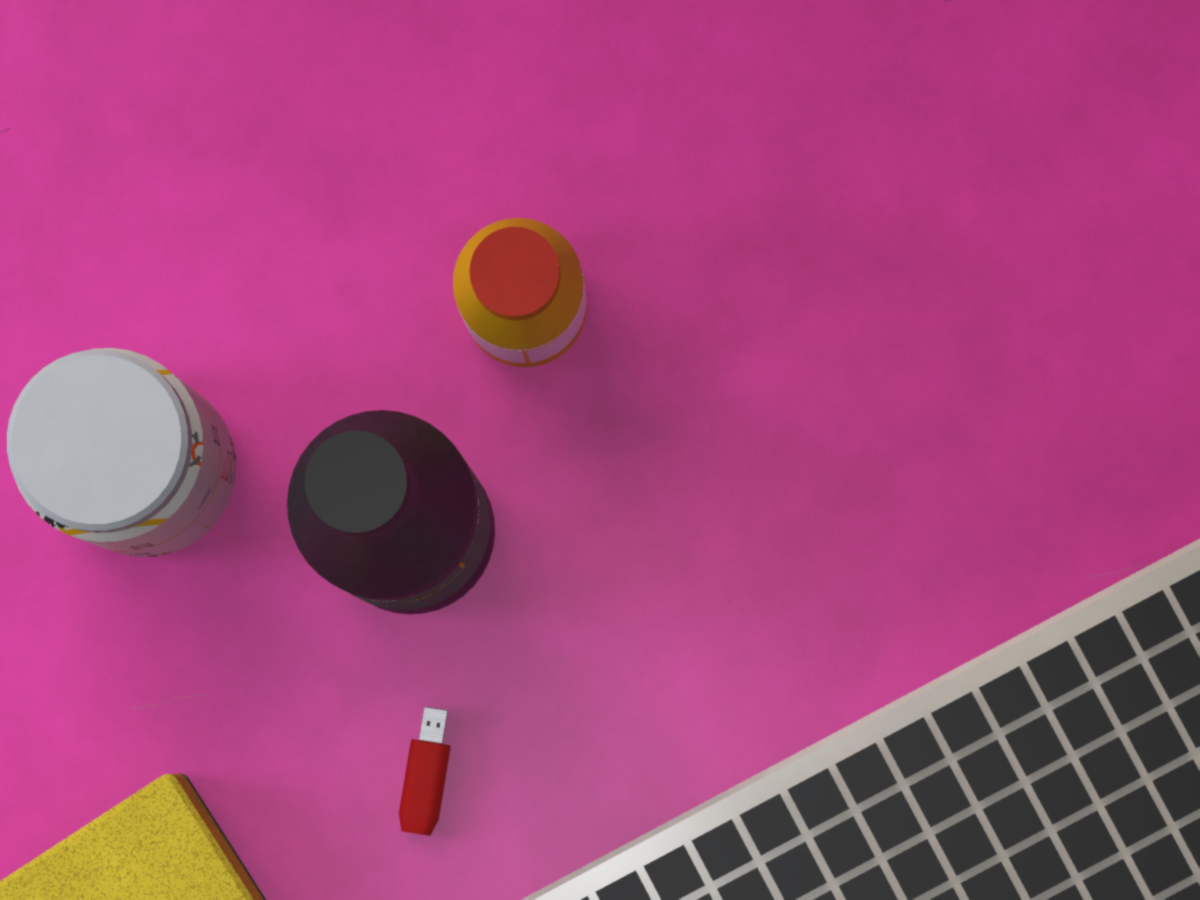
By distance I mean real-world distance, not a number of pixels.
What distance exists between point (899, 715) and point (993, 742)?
34 mm

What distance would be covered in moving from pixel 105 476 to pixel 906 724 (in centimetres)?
29.7

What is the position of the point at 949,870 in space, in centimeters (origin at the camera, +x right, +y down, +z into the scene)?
(12.2, 14.7, 126.2)

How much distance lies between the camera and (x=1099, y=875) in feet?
4.13

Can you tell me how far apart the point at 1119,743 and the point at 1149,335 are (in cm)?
14.7

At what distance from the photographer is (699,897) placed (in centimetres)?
126.3

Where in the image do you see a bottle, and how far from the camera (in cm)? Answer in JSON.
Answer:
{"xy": [520, 292], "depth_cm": 120.3}

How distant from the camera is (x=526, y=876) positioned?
4.196 ft

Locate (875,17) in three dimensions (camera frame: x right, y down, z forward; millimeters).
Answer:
(99, -156, 1302)

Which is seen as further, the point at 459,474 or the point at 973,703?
the point at 973,703

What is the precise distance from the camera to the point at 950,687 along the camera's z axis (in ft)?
4.16

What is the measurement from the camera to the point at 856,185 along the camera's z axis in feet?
4.26

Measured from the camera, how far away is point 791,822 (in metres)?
1.26

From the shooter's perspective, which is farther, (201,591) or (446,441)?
(201,591)

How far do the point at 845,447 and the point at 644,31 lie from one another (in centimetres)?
16.7

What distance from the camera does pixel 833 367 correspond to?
1.29 m

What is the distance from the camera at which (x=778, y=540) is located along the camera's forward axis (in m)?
1.29
